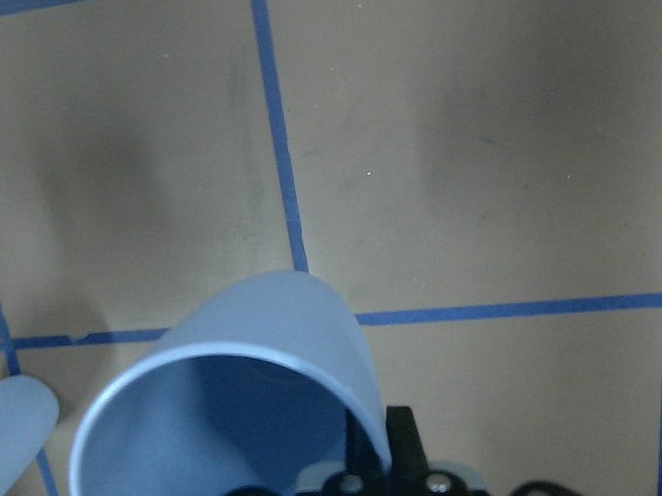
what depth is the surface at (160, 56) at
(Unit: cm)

34.6 centimeters

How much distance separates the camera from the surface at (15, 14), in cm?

35.2 centimeters

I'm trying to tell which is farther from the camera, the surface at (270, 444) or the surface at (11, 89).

The surface at (11, 89)

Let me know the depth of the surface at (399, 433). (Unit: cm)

13.9 centimeters

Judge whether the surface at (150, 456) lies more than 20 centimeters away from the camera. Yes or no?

No

